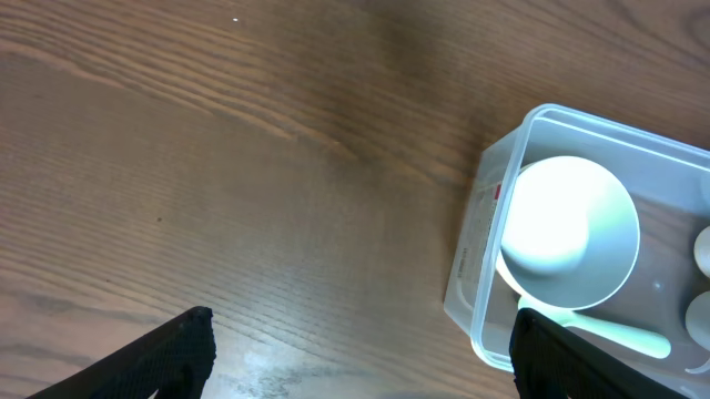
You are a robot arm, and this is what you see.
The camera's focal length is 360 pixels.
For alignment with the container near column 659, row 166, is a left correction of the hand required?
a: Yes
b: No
b
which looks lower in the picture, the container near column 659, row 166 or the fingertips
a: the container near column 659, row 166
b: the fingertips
b
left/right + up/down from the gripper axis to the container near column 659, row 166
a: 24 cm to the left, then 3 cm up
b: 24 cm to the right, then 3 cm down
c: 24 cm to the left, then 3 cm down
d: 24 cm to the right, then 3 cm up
b
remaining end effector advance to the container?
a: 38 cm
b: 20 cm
b
